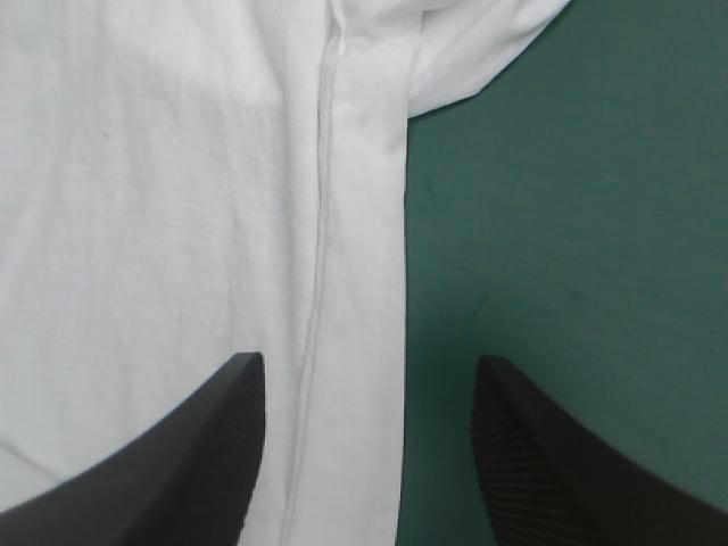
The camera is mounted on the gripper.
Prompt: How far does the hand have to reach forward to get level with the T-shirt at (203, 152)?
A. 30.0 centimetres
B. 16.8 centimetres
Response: B

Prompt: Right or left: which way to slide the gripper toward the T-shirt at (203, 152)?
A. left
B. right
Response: A

